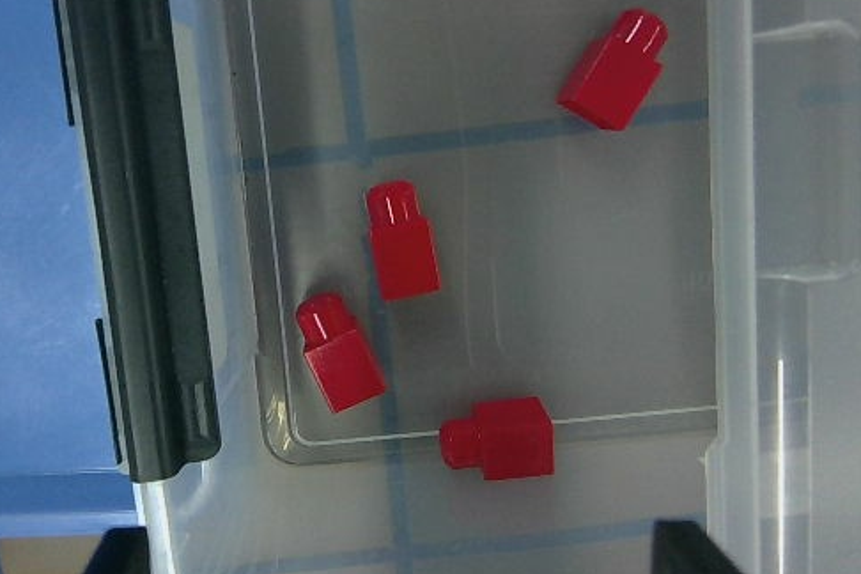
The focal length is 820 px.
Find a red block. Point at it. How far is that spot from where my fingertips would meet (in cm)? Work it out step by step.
Where the fingertips would meet: pixel (396, 540), depth ≈ 16.0 cm
Red block: pixel (605, 91), depth ≈ 39.7 cm
Ahead = object depth − fingertip depth = 39.7 − 16.0 = 23.7 cm
Right of the fingertips ≈ 11.9 cm
Down from the fingertips ≈ -13.2 cm
Straight-line distance = √(ahead² + right² + down²) = √(23.7² + 11.9² + (-13.2)²) = 29.6 cm
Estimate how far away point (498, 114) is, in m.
0.433
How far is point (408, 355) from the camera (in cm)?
45.4
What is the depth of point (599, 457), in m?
0.464
